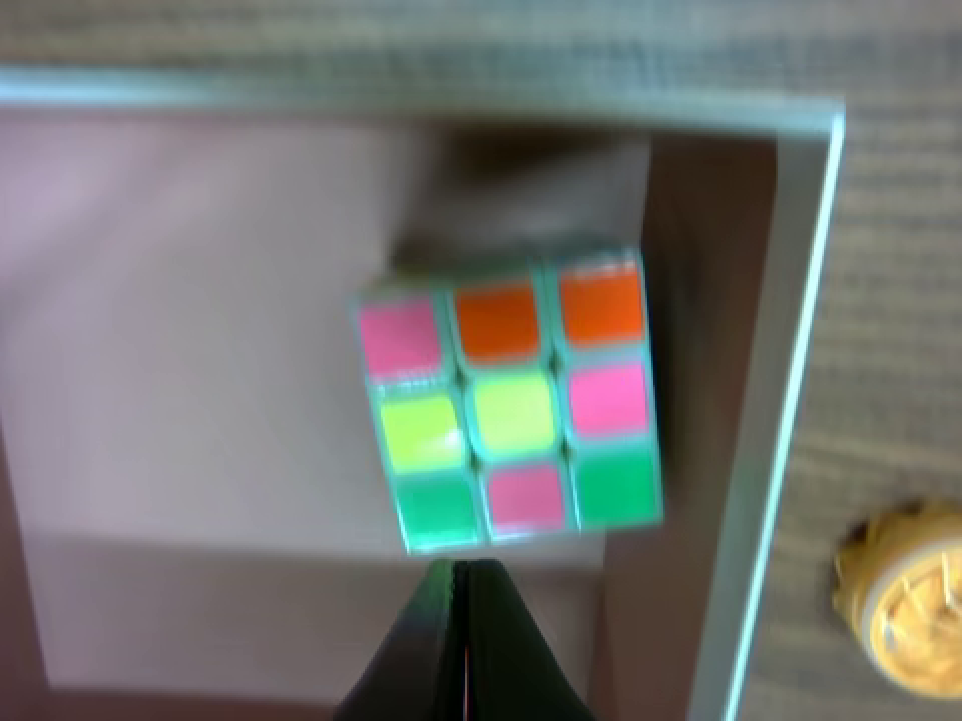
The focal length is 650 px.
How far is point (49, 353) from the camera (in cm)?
19.0
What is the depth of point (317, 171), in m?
0.17
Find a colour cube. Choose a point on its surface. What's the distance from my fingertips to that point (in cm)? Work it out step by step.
Where the fingertips would meet: at (453, 596), depth ≈ 9.5 cm
Colour cube: at (508, 359), depth ≈ 12.7 cm
Forward = object depth − fingertip depth = 12.7 − 9.5 = 3.2 cm
Right of the fingertips ≈ 1.1 cm
Down from the fingertips ≈ -3.5 cm
Distance = √(forward² + right² + down²) = √(3.2² + 1.1² + (-3.5)²) = 4.9 cm
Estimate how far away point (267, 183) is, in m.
0.17
